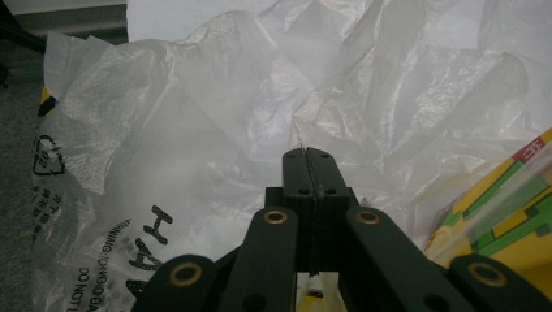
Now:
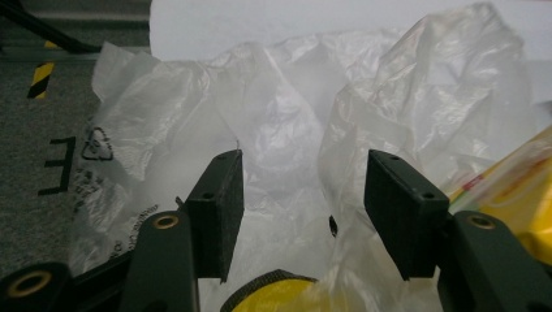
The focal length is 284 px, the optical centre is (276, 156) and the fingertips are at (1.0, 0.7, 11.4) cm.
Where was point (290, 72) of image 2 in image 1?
[286, 42]
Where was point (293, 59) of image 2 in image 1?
[286, 26]
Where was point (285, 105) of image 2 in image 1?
[282, 83]
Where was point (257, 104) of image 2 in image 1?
[246, 85]
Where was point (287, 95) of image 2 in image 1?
[283, 71]
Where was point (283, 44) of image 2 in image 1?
[272, 10]
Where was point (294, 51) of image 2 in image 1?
[287, 16]
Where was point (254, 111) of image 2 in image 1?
[243, 93]
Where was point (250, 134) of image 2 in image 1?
[240, 122]
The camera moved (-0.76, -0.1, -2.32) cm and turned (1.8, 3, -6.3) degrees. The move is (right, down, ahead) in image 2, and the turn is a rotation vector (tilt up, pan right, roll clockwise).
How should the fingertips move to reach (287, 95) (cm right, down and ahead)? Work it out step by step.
In image 1: (283, 71)
Lens distortion: small, but there's too little parallax to triangulate reliably
Estimated depth ≈ 21.6 cm
Right of the camera = (x − centre x) × depth / focal length = (287 − 276) × 21.6 / 284 = 0.8 cm
Down from the camera = (y − centre y) × depth / focal length = (95 − 156) × 21.6 / 284 = -4.6 cm
From the fingertips = (right, down, depth) − fingertips = (0.8, -4.6, 21.6) − (1.0, 0.7, 11.4) = (-0.2, -5.3, 10.2) cm
Between the fingers? no
